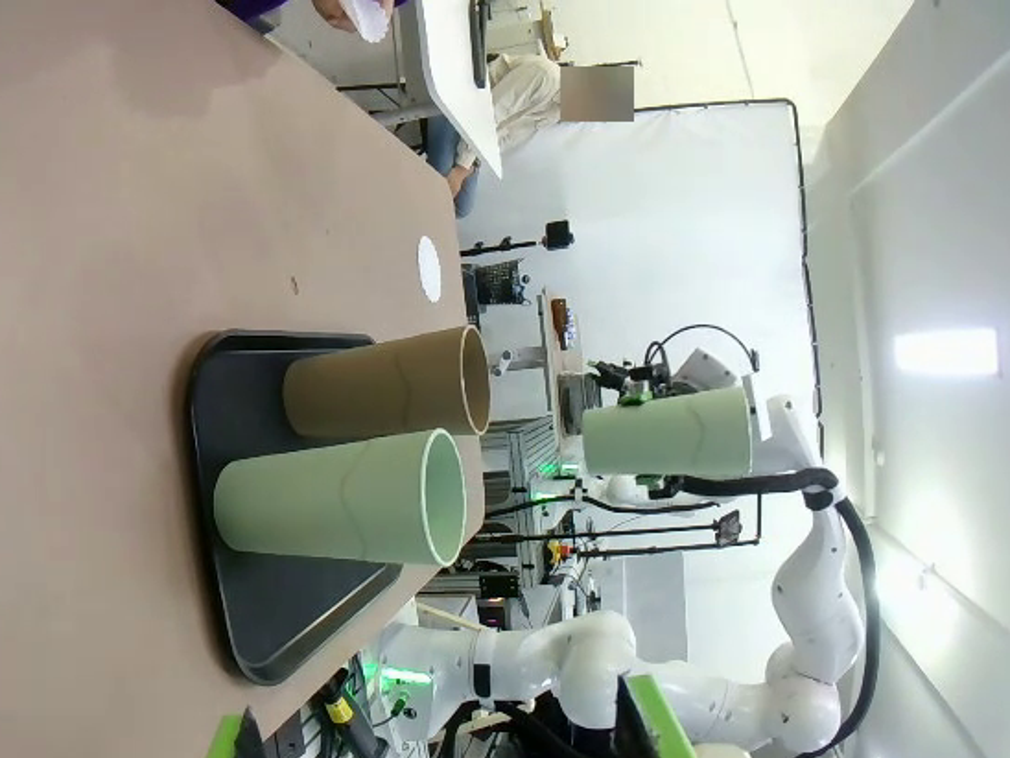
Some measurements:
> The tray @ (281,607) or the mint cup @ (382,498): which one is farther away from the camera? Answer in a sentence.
Between the tray @ (281,607) and the mint cup @ (382,498), the greater distance from the camera belongs to the tray.
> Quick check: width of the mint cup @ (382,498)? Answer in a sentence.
A grasp on the mint cup @ (382,498) requires a jaw opening of about 7 centimeters.
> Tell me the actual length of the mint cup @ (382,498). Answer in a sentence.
Measured along its longest side, the mint cup @ (382,498) is about 17 centimeters.
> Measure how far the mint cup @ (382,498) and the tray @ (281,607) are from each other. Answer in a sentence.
From the mint cup @ (382,498) to the tray @ (281,607) it is 20 centimeters.
